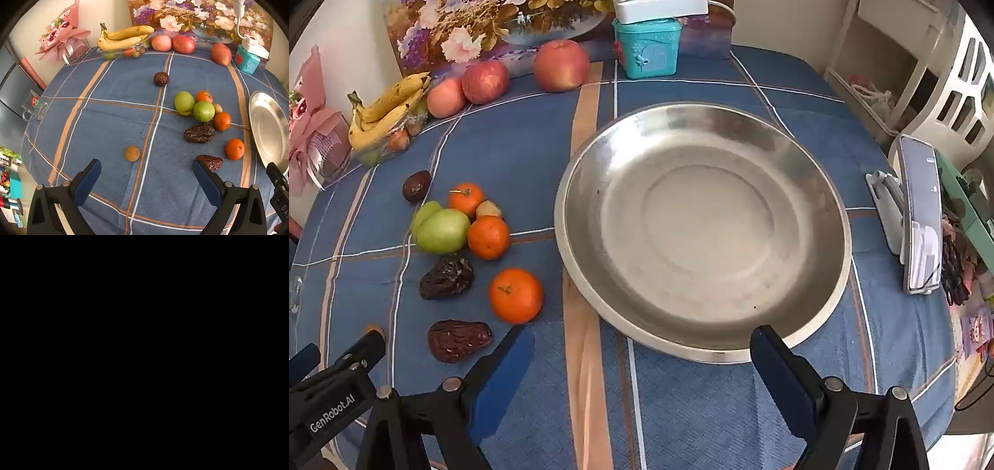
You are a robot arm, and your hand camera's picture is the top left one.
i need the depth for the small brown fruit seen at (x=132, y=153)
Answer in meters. ~0.171 m
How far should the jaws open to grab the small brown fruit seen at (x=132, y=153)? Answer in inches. ~1.0 in
